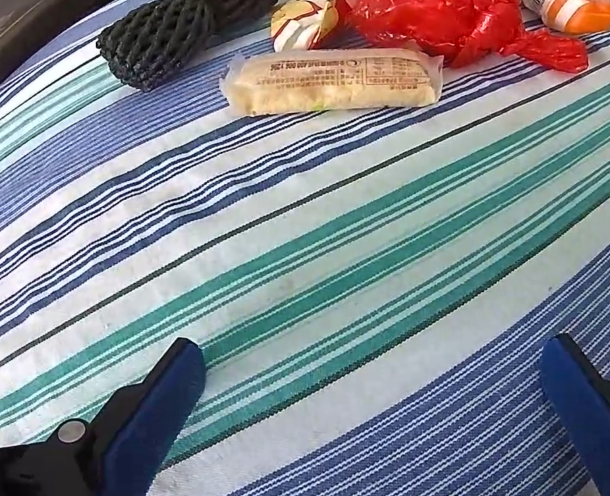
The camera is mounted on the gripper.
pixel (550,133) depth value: 6 inches.
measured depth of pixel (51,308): 5 inches.
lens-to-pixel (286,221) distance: 6 inches.
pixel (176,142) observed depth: 7 inches.
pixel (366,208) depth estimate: 6 inches.
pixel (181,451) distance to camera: 4 inches.
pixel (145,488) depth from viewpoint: 3 inches.
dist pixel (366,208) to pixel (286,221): 1 inch.
